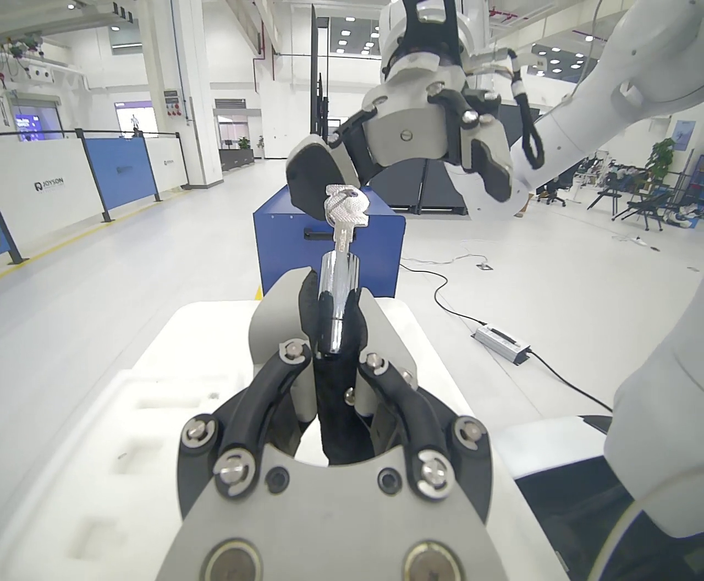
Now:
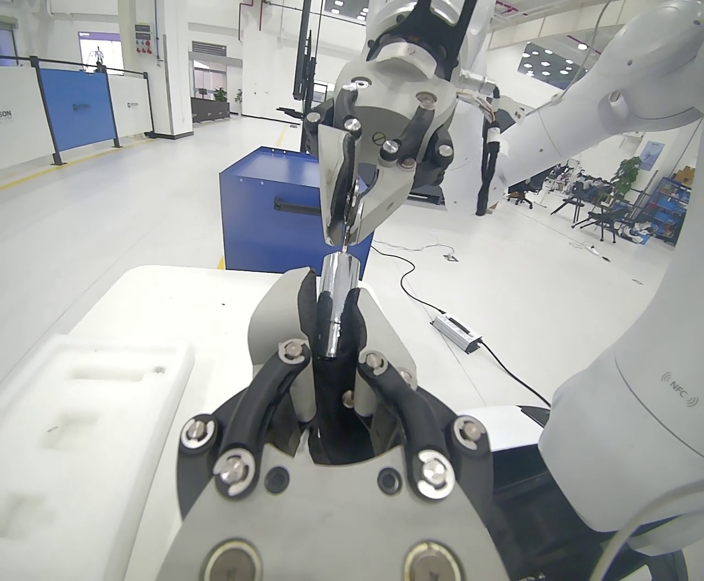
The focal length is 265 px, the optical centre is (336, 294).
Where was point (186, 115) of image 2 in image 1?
[215, 165]
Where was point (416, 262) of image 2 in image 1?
[448, 275]
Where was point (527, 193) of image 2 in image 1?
[557, 192]
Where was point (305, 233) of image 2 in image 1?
hidden
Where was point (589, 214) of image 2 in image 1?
[629, 204]
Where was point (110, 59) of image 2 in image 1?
[145, 124]
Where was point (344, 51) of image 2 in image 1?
[352, 85]
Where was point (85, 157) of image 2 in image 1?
[131, 213]
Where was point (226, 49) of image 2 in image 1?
[245, 101]
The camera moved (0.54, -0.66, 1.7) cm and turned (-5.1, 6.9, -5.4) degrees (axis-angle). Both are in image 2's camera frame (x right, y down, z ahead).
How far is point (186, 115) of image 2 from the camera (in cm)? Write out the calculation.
Same point in image 1: (215, 165)
Lens distortion: too large to triangulate
Estimated depth ≈ 522.9 cm
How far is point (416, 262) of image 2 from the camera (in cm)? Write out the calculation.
Same point in image 1: (448, 275)
Lens distortion: small
With the camera's turn undone = (448, 275) rotated by (5.1, -6.9, 5.4) degrees = (415, 261)
Disparity in x = 415 - 416 = -1 px, too small to triangulate
Estimated depth ≈ 237.1 cm
